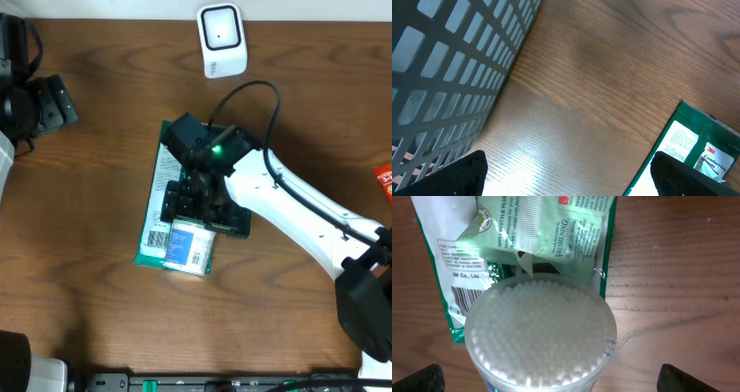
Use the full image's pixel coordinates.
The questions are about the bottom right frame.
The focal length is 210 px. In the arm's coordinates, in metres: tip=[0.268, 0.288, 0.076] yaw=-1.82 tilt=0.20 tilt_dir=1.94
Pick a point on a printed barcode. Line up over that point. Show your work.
Printed barcode: pixel (466, 296)
Spot straight below the gripper: (547, 383)
Gap right in the image ≈ -0.080 m
Gap up in the image ≈ -0.004 m
Image right, in the arm's axes = (cos(yaw), sin(yaw)) = (cos(-1.82), sin(-1.82)) = (-0.247, -0.969)
Image up, in the arm's axes = (-sin(yaw), cos(yaw)) = (0.969, -0.247)
Move = gap right · image right + gap up · image up = -0.080 · (-0.247, -0.969) + (-0.004) · (0.969, -0.247) = (0.016, 0.079) m
New position = tip + move = (0.268, 0.288) + (0.016, 0.079) = (0.284, 0.367) m
Distance to move = √(0.016² + 0.079²) = 0.081 m
Already lined up (within 0.02 m)? 0.081 ≥ 0.02, so no
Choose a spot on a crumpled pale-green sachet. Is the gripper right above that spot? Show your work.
Crumpled pale-green sachet: pixel (545, 222)
Spot straight below the gripper: (547, 383)
Gap right in the image ≈ -0.012 m
Gap up in the image ≈ 0.059 m
Image right, in the arm's axes = (cos(yaw), sin(yaw)) = (cos(-1.82), sin(-1.82)) = (-0.247, -0.969)
Image up, in the arm's axes = (-sin(yaw), cos(yaw)) = (0.969, -0.247)
Move = gap right · image right + gap up · image up = -0.012 · (-0.247, -0.969) + 0.059 · (0.969, -0.247) = (0.060, -0.003) m
New position = tip + move = (0.268, 0.288) + (0.060, -0.003) = (0.328, 0.285) m
Distance to move = √(0.060² + (-0.003)²) = 0.060 m
Lined up (within 0.02 m)? 0.060 ≥ 0.02, so no
